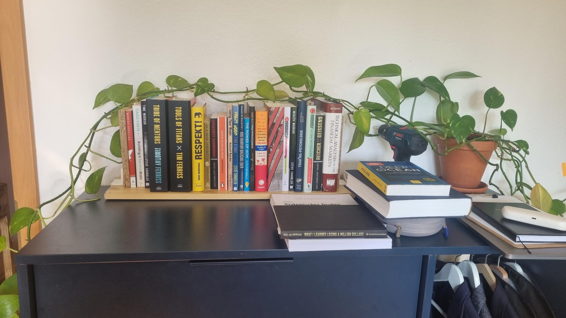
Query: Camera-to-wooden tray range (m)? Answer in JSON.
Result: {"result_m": 1.18}
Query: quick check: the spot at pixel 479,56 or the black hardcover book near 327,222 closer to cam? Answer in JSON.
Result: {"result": "black hardcover book near 327,222"}
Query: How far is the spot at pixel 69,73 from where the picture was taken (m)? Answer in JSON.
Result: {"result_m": 1.23}
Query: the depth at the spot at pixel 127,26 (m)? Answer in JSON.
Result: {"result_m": 1.22}
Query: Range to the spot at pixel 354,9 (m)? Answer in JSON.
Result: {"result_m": 1.28}
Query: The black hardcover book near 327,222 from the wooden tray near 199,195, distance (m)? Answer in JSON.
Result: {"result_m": 0.34}
